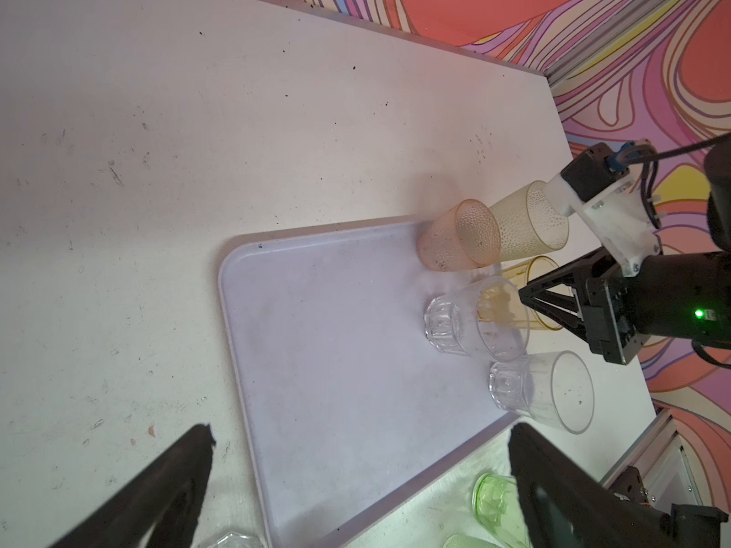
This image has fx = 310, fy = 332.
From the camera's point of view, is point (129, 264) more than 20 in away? No
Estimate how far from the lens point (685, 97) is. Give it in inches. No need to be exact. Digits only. 22
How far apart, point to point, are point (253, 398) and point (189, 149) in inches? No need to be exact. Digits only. 9
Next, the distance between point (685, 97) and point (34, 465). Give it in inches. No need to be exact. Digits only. 38
